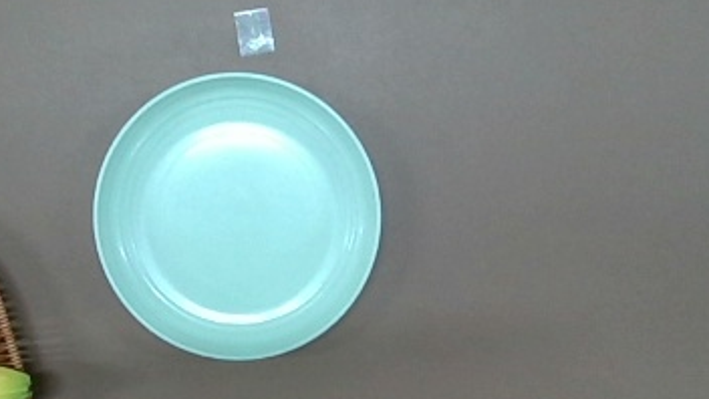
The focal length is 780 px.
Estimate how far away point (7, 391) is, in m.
0.529
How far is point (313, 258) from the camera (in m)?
0.560
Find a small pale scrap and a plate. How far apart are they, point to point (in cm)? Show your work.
Small pale scrap: pixel (254, 29), depth ≈ 53.8 cm
Plate: pixel (236, 188), depth ≈ 55.3 cm
Offset in the image plane ≈ 10.9 cm
Depth offset = 55.3 - 53.8 = 1.5 cm
Total distance = sqrt(offset in the image plane^2 + depth offset^2) = sqrt(10.9^2 + 1.5^2) = 11.0 cm
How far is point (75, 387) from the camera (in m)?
0.584
